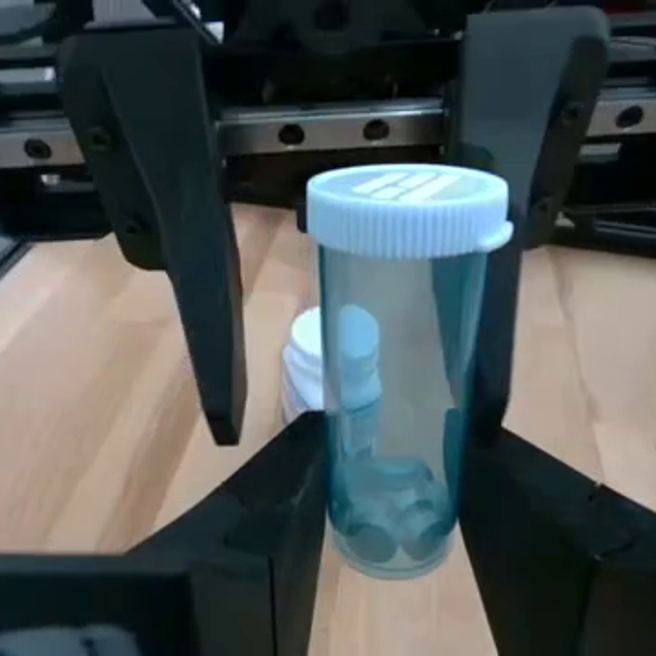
Up or down in image to aim the gripper at the pale blue medicine bottle = up
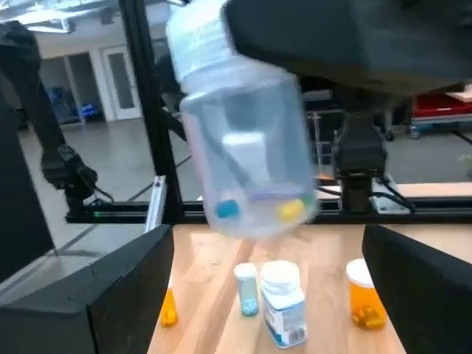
Up or down in image to aim the gripper at the white cap @ (358, 274) = down
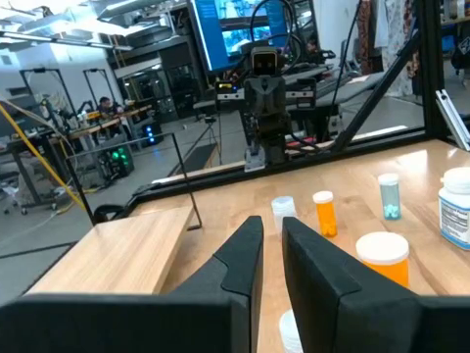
Up or down in image to aim the gripper at the white cap @ (382, 248) = down
